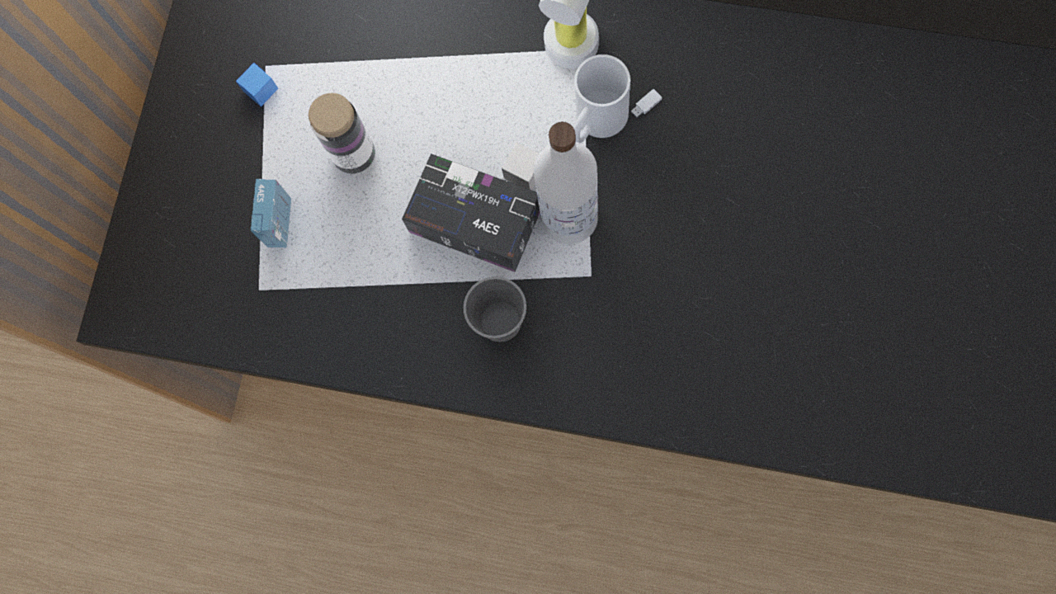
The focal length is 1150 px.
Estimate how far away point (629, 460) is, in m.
2.319
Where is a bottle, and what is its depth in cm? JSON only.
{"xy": [567, 186], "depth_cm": 135.2}
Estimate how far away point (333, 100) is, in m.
1.463
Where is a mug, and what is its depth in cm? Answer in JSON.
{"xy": [601, 88], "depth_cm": 159.3}
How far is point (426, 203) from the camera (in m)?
1.512
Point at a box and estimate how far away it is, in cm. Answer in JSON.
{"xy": [271, 213], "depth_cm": 150.5}
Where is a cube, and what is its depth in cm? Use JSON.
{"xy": [520, 166], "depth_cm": 153.8}
